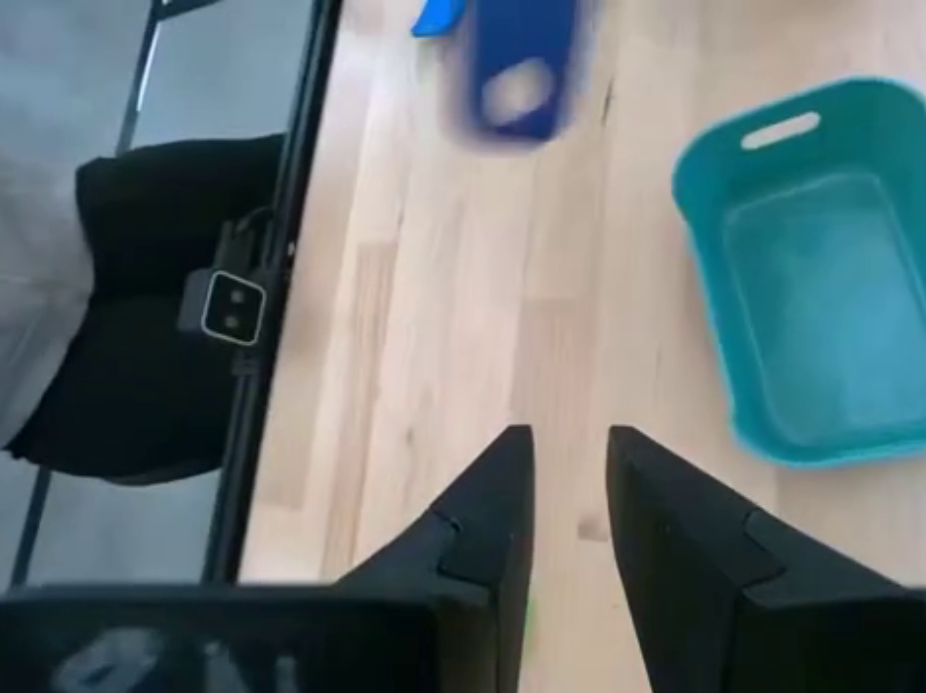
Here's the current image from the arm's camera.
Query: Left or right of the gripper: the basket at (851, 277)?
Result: Right
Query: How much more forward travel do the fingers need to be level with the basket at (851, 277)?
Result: 7.8 in
